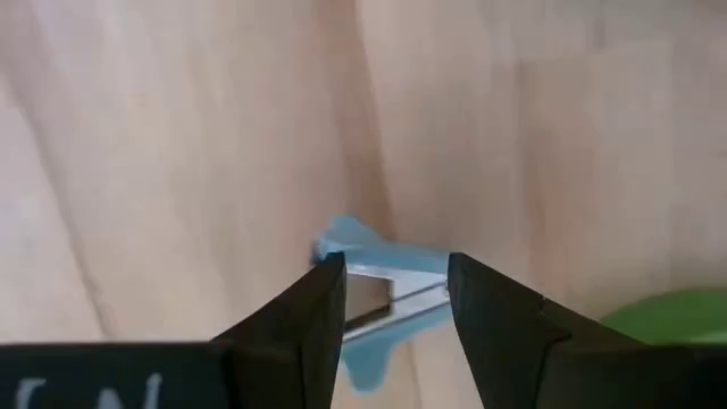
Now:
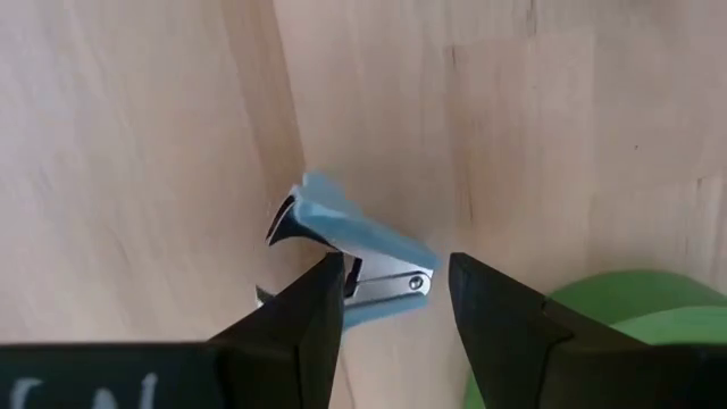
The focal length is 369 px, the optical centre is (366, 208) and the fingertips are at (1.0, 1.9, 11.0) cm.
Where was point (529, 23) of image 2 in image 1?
[600, 33]
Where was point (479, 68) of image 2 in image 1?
[547, 83]
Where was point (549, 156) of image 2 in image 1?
[621, 166]
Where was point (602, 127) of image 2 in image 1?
[680, 136]
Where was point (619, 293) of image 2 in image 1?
[708, 307]
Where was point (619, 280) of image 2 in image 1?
[709, 294]
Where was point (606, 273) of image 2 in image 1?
[695, 287]
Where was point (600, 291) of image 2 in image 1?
[685, 305]
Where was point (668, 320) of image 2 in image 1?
out of view
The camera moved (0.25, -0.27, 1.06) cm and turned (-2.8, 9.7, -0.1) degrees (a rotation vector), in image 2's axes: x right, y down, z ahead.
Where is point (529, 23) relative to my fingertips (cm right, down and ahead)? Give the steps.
Match in image 1: (600, 33)
Lens distortion: small
With the camera's turn undone = (600, 33) rotated by (2.8, -9.7, 0.1) degrees = (525, 27)
Parallax in x = 525 − 529 = -4 px, too small to triangulate
Depth ≈ 10.7 cm
Right of the camera = (x − centre x) × depth ÷ focal length = (529 − 366) × 10.7 ÷ 369 = 4.7 cm
Down from the camera = (y − centre y) × depth ÷ focal length = (23 − 208) × 10.7 ÷ 369 = -5.4 cm
Offset = (right, down, depth) − fingertips = (4.7, -5.4, 10.7) − (1.0, 1.9, 11.0) = (3.7, -7.3, -0.3) cm
If I closed now, would that point be between the fingertips? no
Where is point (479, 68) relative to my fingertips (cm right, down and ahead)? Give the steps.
Match in image 1: (547, 83)
Lens distortion: small
With the camera's turn undone = (547, 83) rotated by (2.8, -9.7, 0.1) degrees = (477, 72)
Parallax in y = 72 − 68 = 4 px, too small to triangulate
Depth ≈ 11.0 cm
Right of the camera = (x − centre x) × depth ÷ focal length = (479 − 366) × 11.0 ÷ 369 = 3.4 cm
Down from the camera = (y − centre y) × depth ÷ focal length = (68 − 208) × 11.0 ÷ 369 = -4.2 cm
Offset = (right, down, depth) − fingertips = (3.4, -4.2, 11.0) − (1.0, 1.9, 11.0) = (2.4, -6.1, 0.0) cm
If I closed now, would that point be between the fingertips? no
